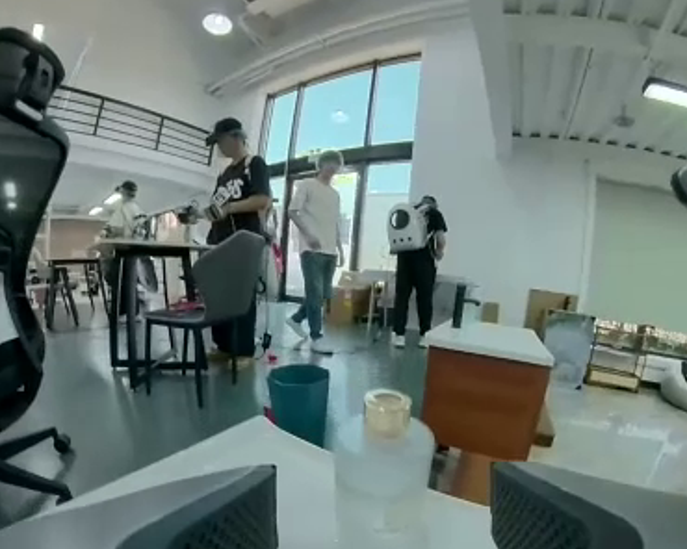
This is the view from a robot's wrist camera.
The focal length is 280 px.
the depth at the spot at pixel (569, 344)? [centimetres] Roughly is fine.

223cm or so.

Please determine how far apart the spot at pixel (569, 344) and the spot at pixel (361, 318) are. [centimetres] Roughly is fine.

About 254cm apart.

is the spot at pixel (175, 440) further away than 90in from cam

no

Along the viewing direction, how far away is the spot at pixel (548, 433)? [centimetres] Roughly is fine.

Looks like 124cm.

